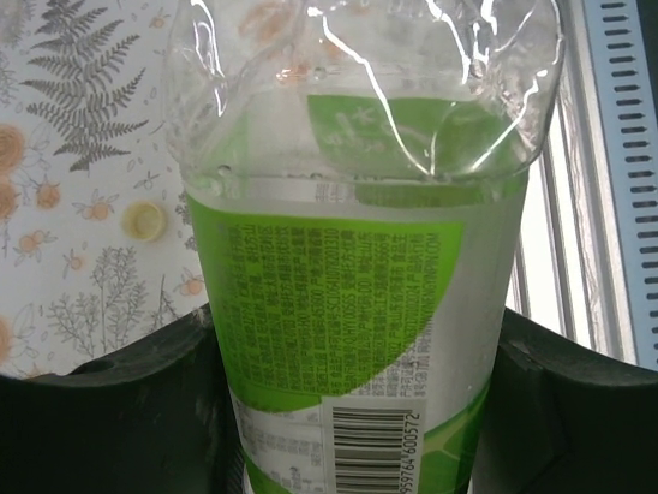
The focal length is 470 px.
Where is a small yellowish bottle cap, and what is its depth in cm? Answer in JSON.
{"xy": [143, 224], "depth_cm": 35.3}
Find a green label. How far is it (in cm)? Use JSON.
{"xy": [322, 302], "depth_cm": 6.8}
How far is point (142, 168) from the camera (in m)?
0.359
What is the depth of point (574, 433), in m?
0.062
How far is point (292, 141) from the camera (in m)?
0.063
